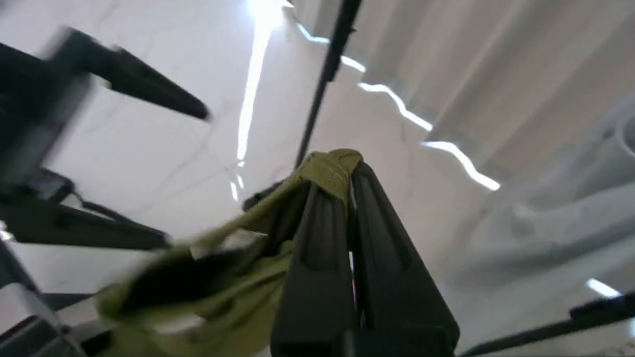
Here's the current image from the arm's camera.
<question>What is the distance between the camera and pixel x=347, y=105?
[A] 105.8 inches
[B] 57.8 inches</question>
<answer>[B] 57.8 inches</answer>
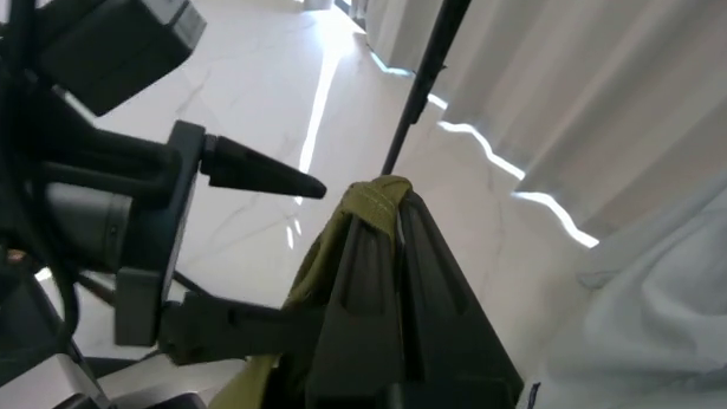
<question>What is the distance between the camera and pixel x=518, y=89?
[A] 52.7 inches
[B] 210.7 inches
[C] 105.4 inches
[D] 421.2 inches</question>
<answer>[A] 52.7 inches</answer>
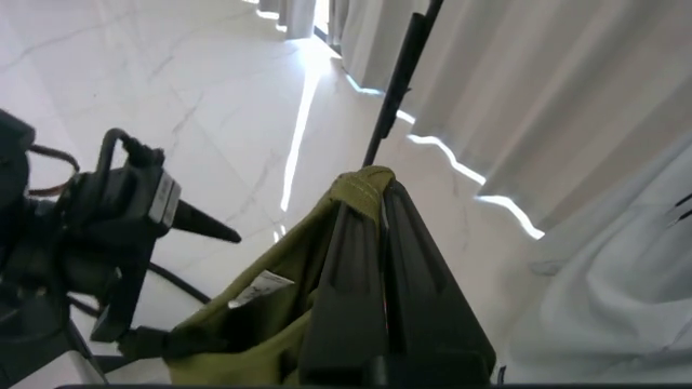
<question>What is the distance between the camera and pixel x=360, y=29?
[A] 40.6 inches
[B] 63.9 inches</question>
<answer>[B] 63.9 inches</answer>
